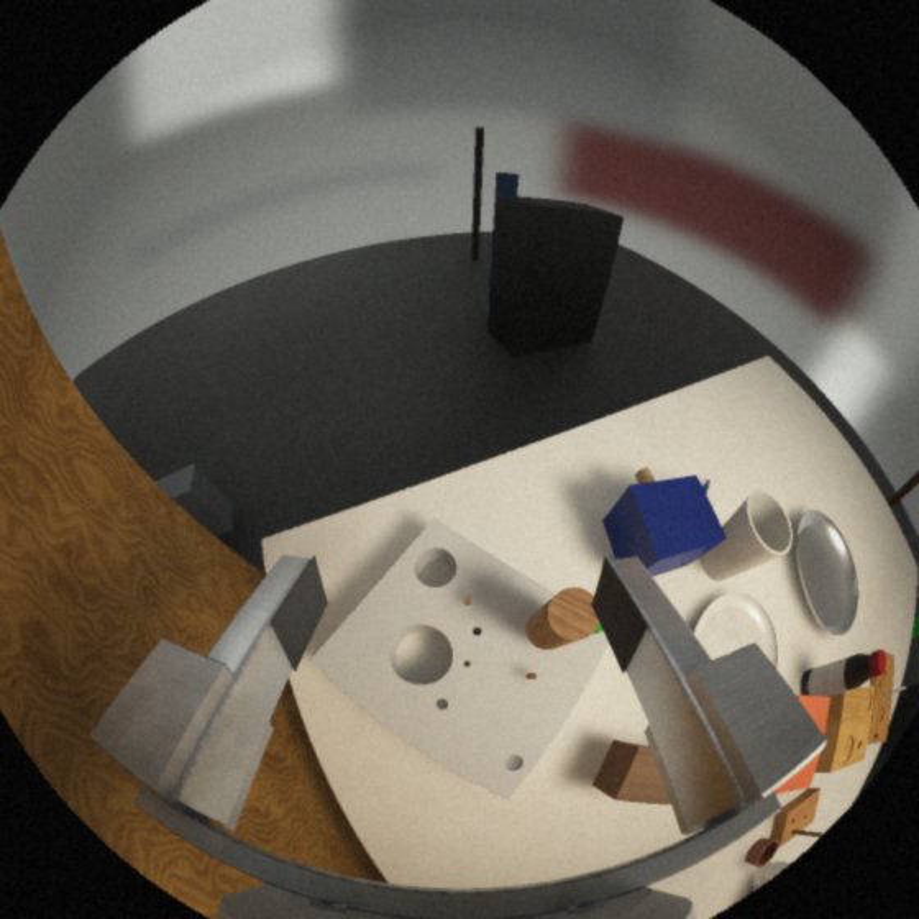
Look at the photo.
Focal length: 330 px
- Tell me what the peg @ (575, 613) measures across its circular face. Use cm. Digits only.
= 4
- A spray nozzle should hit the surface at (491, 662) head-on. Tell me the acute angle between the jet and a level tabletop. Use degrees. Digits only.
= 90
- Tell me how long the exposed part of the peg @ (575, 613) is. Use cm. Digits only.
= 7
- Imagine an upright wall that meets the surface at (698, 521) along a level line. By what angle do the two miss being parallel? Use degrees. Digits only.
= 90
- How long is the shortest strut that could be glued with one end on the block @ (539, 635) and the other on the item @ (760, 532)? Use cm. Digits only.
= 15
